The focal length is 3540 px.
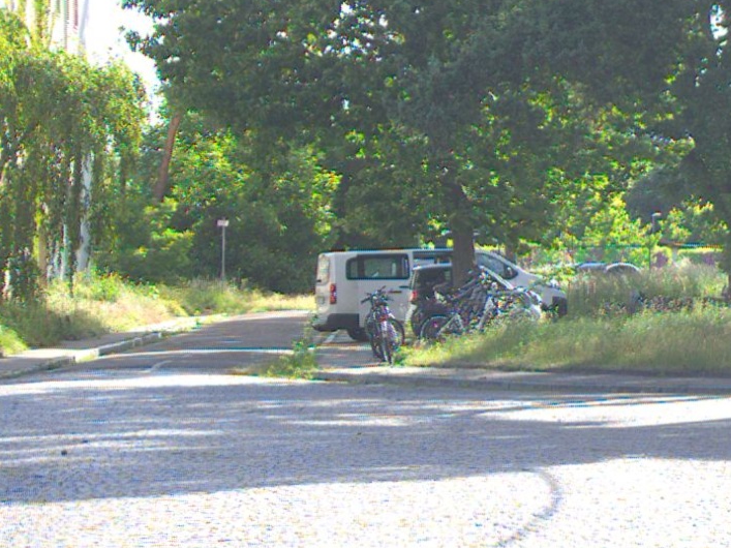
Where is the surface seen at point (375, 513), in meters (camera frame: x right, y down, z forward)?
(0.06, 1.38, 20.60)

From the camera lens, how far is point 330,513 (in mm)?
20610

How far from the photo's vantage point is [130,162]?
73300 millimetres

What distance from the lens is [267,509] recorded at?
2140 centimetres

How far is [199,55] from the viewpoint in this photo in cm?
6359

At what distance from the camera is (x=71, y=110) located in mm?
74101

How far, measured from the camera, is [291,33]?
6312 cm

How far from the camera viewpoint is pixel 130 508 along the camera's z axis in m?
21.6

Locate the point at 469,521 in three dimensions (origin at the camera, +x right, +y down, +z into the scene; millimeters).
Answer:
(593, 1400, 20147)

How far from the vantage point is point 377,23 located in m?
61.2

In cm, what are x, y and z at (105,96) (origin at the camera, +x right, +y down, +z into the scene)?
(-538, -366, 7363)

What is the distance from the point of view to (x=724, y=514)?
68.6ft
